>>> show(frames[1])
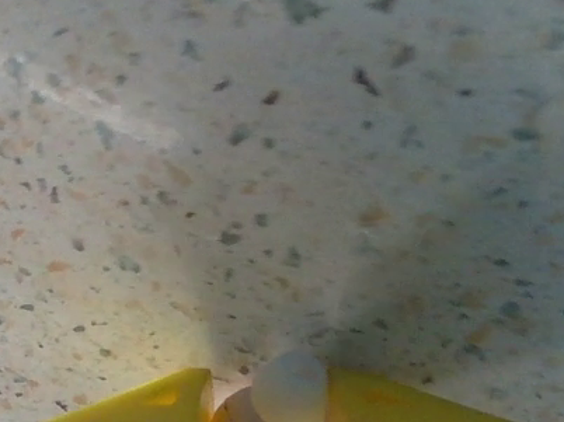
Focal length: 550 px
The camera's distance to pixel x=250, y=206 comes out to 8.0 centimetres.
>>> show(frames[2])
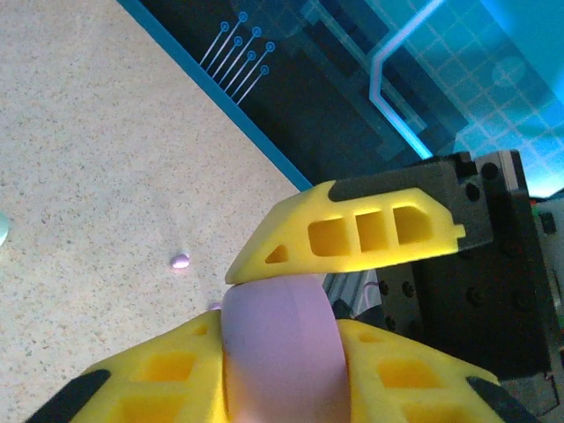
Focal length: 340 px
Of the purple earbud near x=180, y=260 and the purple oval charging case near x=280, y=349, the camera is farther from the purple earbud.
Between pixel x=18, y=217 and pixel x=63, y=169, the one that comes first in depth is pixel x=18, y=217.
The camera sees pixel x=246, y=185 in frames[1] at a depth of 7.8 centimetres.
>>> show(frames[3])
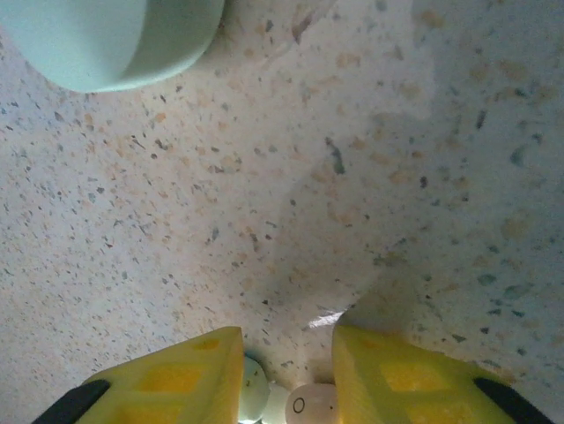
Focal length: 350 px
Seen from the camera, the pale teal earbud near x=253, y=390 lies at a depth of 10.5 centimetres.
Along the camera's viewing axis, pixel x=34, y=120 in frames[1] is 7.8 centimetres out.
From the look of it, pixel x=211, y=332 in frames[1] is 9.3 centimetres from the camera.
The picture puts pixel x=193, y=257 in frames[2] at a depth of 43.8 centimetres.
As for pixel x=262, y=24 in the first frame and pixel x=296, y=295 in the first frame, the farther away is pixel x=296, y=295 in the first frame.
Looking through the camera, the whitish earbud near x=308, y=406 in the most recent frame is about 9.5 centimetres away.
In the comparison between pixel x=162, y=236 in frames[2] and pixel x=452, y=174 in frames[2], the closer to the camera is pixel x=452, y=174 in frames[2].
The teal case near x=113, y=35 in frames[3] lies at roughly 5.0 centimetres from the camera.
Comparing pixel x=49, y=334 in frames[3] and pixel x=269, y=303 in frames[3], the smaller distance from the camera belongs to pixel x=269, y=303 in frames[3].
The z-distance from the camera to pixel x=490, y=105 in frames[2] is 54.8 centimetres.
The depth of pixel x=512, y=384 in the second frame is 9.2 centimetres.
